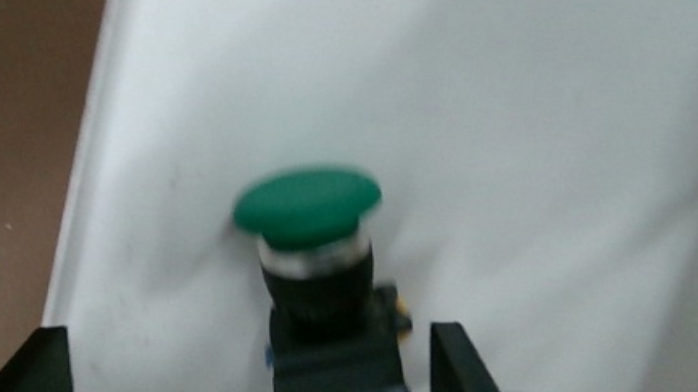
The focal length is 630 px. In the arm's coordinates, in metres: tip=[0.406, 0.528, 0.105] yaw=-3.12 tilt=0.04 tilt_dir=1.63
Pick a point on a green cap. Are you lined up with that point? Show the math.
Green cap: at (310, 207)
Where the gripper would land: (257, 258)
Offset right in the picture: about 0.018 m
Offset up in the picture: about 0.019 m
Picture right, in the arm's axes = (cos(yaw), sin(yaw)) = (cos(-3.12), sin(-3.12)) = (-1.000, -0.022)
Picture up, in the arm's axes = (-sin(yaw), cos(yaw)) = (0.022, -1.000)
Move = offset right * picture right + offset up * picture up = 0.018 * (-1.000, -0.022) + 0.019 * (0.022, -1.000) = (-0.018, -0.019) m
New position = tip + move = (0.406, 0.528) + (-0.018, -0.019) = (0.388, 0.509) m
Length of the move = sqrt((-0.018)^2 + (-0.019)^2) = 0.026 m
Lined up (within 0.02 m)? 0.026 >= 0.02, so no
